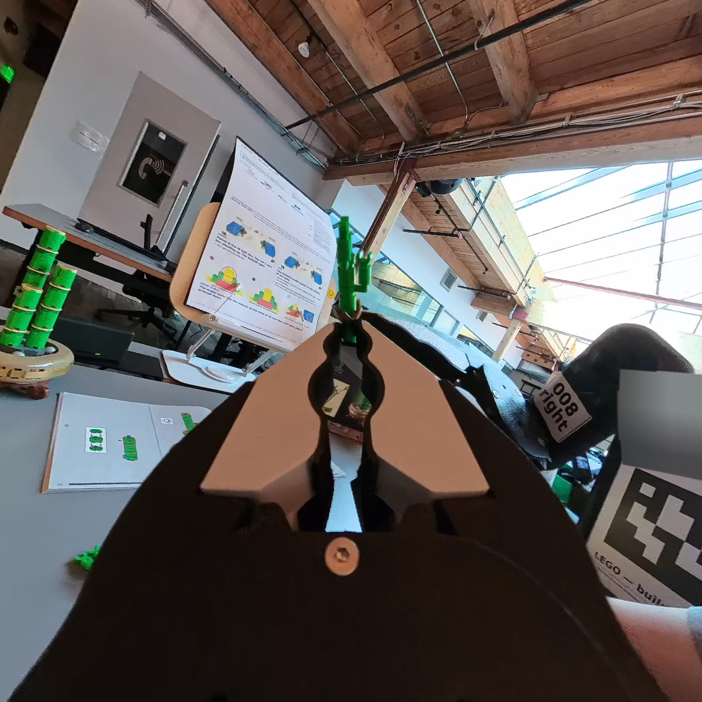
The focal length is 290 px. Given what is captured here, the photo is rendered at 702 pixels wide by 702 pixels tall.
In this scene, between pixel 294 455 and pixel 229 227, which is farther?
pixel 229 227

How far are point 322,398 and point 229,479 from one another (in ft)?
0.14

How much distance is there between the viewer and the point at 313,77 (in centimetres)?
363.7

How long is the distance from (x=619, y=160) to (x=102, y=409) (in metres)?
3.19

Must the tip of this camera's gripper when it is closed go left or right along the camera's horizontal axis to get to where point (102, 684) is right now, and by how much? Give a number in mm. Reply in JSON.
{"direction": "left", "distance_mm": 32}

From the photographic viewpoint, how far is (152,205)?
356.0 centimetres

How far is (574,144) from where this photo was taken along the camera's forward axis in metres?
2.23

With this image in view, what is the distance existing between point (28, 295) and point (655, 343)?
529mm

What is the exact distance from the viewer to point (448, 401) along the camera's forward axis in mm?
87

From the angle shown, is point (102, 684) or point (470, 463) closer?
point (102, 684)

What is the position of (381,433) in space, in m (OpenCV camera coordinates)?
(0.008, 0.022, 0.077)

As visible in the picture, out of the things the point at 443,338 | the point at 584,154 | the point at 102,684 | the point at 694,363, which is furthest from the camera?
the point at 694,363

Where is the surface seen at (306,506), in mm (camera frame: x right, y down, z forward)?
(-55, 191, 362)

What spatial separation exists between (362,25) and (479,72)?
1.12 meters

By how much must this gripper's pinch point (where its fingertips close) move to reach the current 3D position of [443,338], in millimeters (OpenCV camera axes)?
(65, 6, 52)

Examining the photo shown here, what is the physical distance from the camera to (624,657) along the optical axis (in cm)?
4.3

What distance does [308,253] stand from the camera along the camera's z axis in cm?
69.0

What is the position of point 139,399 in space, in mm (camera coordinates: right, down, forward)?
(-317, 73, 442)

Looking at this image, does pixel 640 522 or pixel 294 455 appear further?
pixel 640 522

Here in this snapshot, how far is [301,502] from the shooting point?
7.5 centimetres

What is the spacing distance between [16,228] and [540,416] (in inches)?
195.80

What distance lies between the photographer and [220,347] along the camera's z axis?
2.17m

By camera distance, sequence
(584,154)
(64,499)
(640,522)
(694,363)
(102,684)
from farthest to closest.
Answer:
(694,363), (584,154), (640,522), (64,499), (102,684)

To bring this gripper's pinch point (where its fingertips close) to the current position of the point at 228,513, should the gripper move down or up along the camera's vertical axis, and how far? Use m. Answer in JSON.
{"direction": "down", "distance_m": 0.048}

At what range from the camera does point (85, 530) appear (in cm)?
23.6

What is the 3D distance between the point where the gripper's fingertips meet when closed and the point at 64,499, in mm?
297

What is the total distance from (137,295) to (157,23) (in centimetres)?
313.7
